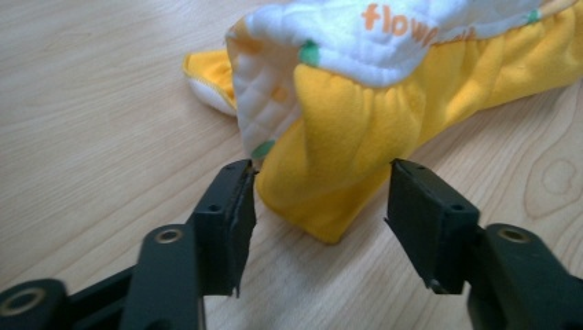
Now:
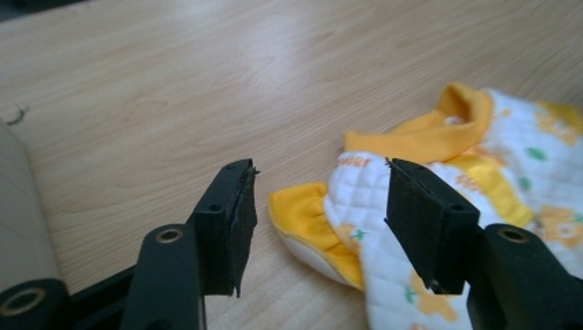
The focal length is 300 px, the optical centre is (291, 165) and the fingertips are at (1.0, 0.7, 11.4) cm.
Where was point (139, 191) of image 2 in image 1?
[52, 108]
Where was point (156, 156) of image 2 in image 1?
[73, 78]
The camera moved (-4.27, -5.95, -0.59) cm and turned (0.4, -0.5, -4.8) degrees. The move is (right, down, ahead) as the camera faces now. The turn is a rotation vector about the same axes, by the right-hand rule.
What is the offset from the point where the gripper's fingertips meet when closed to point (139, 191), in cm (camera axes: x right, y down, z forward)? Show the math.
Match in image 1: (52, 108)
Lens distortion: small
Without the rotation = (52, 108) rotated by (-0.4, 0.5, 4.8) degrees = (62, 91)
Shift in y = 91 - 191 = -100 px
Pixels from centre = 91 - 165 = -74 px
Depth = (focal length * move down - pixels from centre * move ahead) / shift = (300 * (-5.95) - (-74) * (-0.59)) / (-100) = (-1785 - 43.66) / (-100) = -1828.66 / (-100) = 18.3 cm
Right of the camera = (x - centre x) * depth / focal length = (139 - 291) * 18.3 / 300 = -9.3 cm
Down from the camera = (y - centre y) * depth / focal length = (191 - 165) * 18.3 / 300 = 1.6 cm
From the fingertips = (right, down, depth) - fingertips = (-9.3, 1.6, 18.3) - (1.0, 0.7, 11.4) = (-10.3, 0.9, 6.9) cm
Is that point where the fingertips would close? no
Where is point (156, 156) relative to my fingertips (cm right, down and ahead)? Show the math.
Match in image 1: (73, 78)
Lens distortion: small
Without the rotation = (73, 78) rotated by (-0.4, 0.5, 4.8) degrees = (85, 63)
Shift in y = 63 - 156 = -93 px
Pixels from centre = 63 - 165 = -102 px
Depth = (focal length * move down - pixels from centre * move ahead) / shift = (300 * (-5.95) - (-102) * (-0.59)) / (-93) = (-1785 - 60.18) / (-93) = -1845.18 / (-93) = 19.8 cm
Right of the camera = (x - centre x) * depth / focal length = (156 - 291) * 19.8 / 300 = -8.9 cm
Down from the camera = (y - centre y) * depth / focal length = (156 - 165) * 19.8 / 300 = -0.6 cm
From the fingertips = (right, down, depth) - fingertips = (-8.9, -0.6, 19.8) - (1.0, 0.7, 11.4) = (-9.9, -1.3, 8.4) cm
Is that point where the fingertips would close? no
